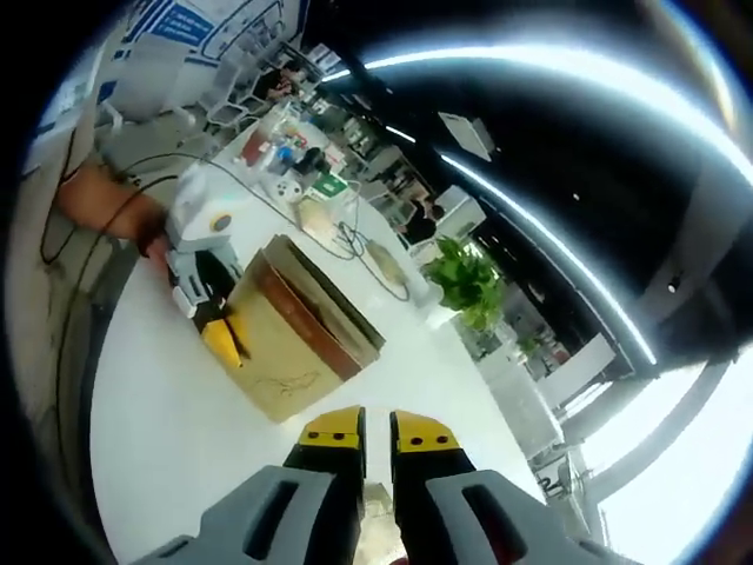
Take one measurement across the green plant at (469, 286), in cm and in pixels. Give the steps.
Physical size: about 30.0 cm
Endpoints: (427, 264), (501, 304)
Size in pixels = sqrt((501 - 427)^2 + (304 - 264)^2) = 84 px
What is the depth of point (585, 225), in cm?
265.4
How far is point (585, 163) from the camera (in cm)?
183.5
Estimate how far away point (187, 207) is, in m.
0.174
